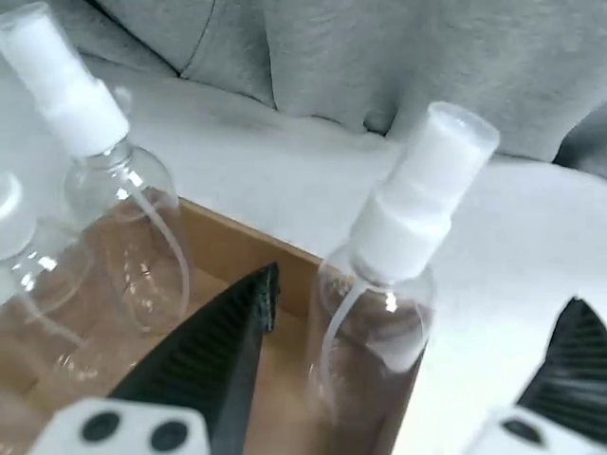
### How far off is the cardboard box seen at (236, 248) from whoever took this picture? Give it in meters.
0.202

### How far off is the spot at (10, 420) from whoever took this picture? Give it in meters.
0.181

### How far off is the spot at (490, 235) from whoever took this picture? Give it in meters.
0.273

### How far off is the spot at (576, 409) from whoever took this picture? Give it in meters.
0.078

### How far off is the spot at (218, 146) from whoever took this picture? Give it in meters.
0.315

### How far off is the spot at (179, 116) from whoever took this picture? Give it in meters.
0.335

